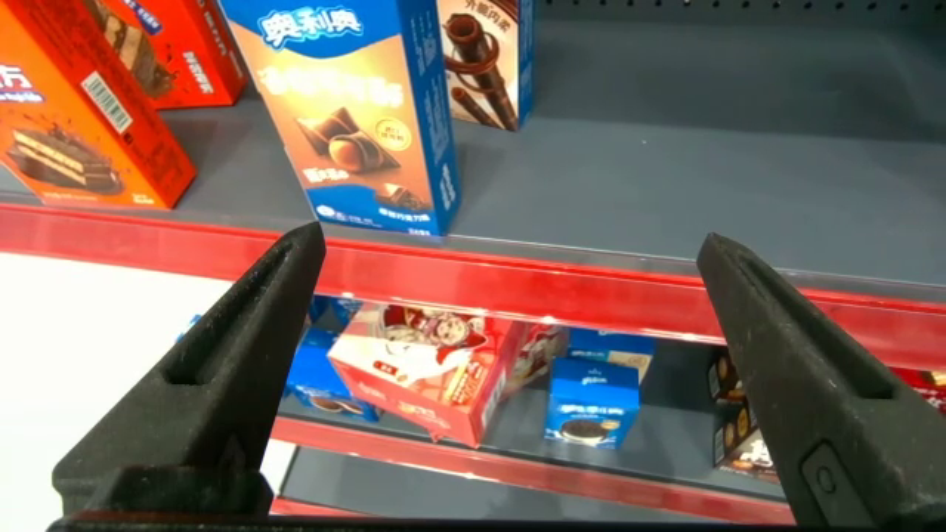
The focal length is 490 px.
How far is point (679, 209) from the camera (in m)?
0.294
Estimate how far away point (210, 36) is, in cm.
35.9
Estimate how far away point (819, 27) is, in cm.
40.9
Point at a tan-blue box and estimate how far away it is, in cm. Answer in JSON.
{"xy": [362, 110], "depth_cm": 22.4}
